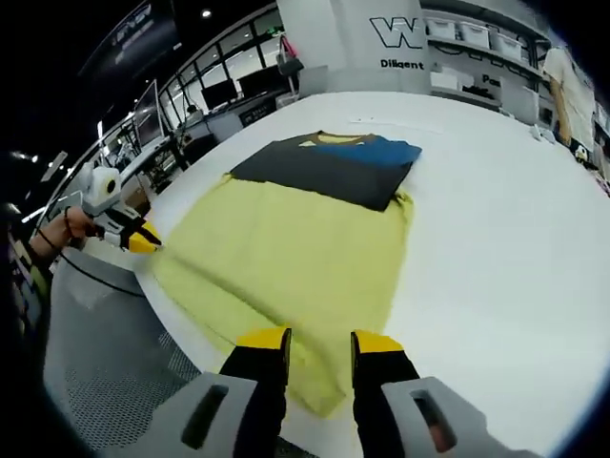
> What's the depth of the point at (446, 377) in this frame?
Roughly 10 cm.
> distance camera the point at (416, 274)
Roughly 16 cm.
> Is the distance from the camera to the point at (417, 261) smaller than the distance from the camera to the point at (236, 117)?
Yes.
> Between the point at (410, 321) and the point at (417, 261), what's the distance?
Roughly 6 cm.
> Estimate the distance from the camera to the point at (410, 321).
Roughly 14 cm.
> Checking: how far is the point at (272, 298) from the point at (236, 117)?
Roughly 226 cm.
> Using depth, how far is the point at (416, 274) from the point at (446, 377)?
Roughly 9 cm.
